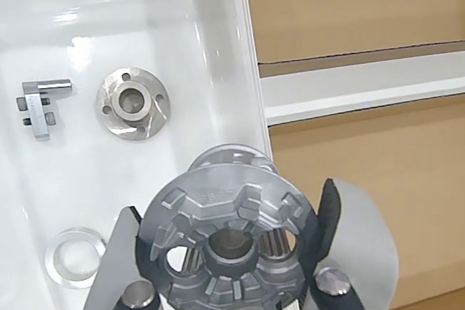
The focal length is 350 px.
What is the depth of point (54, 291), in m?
0.288
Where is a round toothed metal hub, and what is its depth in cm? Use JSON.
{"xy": [216, 250], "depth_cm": 11.8}
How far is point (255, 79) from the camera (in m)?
0.210
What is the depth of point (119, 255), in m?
0.102
